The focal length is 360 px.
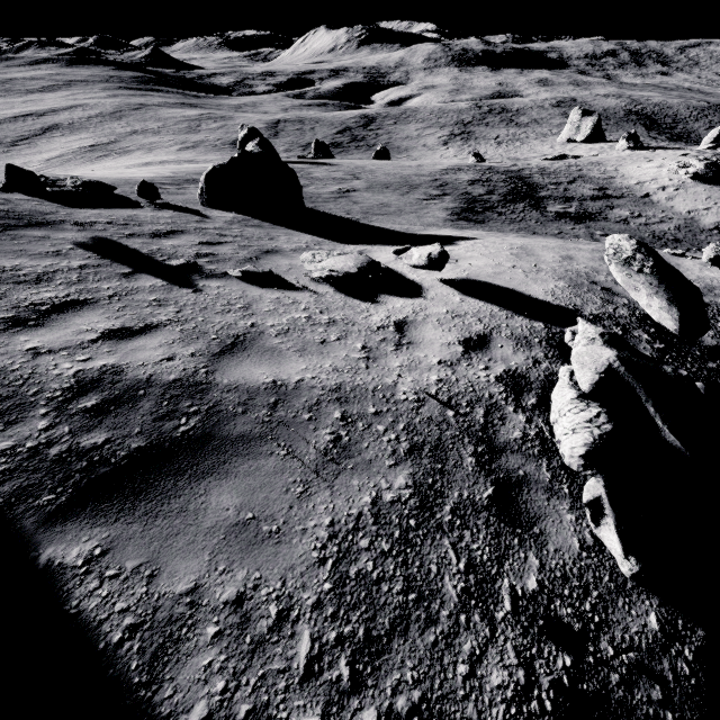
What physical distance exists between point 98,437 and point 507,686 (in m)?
3.20

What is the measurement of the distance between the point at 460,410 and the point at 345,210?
12.0 meters

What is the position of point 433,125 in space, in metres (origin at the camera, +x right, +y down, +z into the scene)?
(14.39, -45.81, 70.31)

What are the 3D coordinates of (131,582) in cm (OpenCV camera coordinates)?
(-135, 131, 212)

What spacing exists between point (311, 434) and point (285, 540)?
930mm

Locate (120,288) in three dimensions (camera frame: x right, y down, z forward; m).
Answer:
(-3.28, -0.98, 4.94)

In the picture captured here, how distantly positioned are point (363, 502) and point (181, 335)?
2.80m

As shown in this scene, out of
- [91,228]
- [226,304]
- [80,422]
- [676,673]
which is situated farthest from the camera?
[91,228]

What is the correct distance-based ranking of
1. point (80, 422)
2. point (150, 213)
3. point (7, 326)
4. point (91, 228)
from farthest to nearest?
point (150, 213) → point (91, 228) → point (7, 326) → point (80, 422)

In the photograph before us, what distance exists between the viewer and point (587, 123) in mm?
54250

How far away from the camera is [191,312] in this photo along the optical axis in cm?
464

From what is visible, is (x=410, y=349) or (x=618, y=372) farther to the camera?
(x=410, y=349)

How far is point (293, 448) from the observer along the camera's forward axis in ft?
9.94

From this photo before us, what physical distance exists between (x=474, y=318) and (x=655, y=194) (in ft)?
85.1

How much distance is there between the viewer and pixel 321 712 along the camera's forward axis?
1.80 m

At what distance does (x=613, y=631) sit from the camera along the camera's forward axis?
7.25 ft

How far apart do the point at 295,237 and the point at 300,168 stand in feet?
53.0

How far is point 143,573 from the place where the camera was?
2162 millimetres

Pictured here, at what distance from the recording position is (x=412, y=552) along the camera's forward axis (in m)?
2.49

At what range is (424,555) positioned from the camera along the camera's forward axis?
249 centimetres

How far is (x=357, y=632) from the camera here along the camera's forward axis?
82.0 inches

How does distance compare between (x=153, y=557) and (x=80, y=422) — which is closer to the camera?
(x=153, y=557)

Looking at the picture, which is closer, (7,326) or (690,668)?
(690,668)
